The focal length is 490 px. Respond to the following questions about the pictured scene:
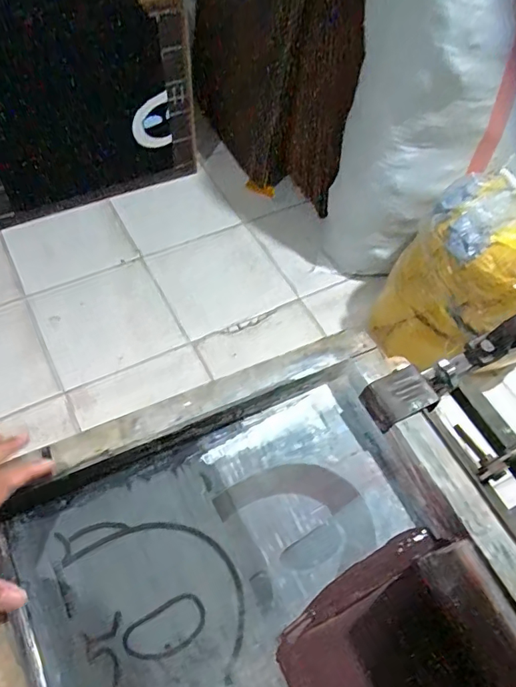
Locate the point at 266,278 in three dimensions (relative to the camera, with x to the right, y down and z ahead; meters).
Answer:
(0.028, -0.233, 1.825)

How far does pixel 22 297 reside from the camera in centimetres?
159.2

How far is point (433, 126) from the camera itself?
4.659ft

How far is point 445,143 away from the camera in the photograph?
1457 mm

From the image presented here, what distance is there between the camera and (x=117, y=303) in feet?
5.580

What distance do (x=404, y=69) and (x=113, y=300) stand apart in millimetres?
1107

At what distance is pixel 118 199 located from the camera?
1907 millimetres

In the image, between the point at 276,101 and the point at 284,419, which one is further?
the point at 276,101

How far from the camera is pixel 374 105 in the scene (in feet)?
4.835

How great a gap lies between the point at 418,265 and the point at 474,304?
0.668 feet

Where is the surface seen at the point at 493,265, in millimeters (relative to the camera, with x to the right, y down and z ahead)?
(569, -184, 1222)

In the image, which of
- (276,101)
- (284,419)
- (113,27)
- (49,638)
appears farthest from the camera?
(276,101)

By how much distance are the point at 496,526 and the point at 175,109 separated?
1.822 meters

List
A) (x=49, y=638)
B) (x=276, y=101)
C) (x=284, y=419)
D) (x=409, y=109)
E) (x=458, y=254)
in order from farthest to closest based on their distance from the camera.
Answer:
1. (x=276, y=101)
2. (x=409, y=109)
3. (x=458, y=254)
4. (x=284, y=419)
5. (x=49, y=638)

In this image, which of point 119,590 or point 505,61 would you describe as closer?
point 119,590

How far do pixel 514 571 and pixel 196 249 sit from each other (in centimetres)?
159.7

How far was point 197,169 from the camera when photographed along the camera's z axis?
6.880 feet

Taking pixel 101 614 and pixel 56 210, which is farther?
pixel 56 210

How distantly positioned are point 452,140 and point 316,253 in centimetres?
56.5

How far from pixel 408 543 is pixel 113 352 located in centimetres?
130.4

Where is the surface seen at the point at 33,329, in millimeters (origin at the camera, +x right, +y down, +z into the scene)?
(-714, -42, 1551)

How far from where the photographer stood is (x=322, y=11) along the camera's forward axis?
69.97 inches

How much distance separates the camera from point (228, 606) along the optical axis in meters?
0.442
